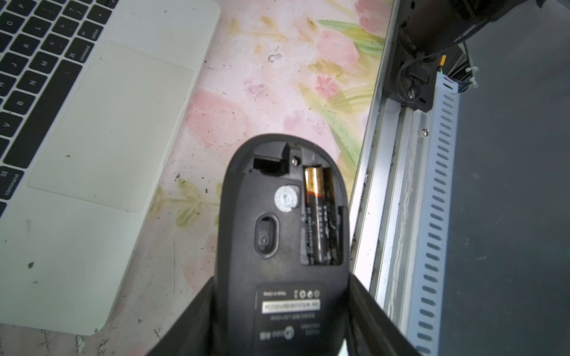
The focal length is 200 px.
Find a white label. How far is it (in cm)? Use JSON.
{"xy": [272, 307], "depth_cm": 7.2}
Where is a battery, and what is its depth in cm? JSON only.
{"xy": [315, 194], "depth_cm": 9.1}
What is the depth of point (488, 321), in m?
0.23
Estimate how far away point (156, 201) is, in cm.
18.0
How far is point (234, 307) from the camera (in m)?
0.07
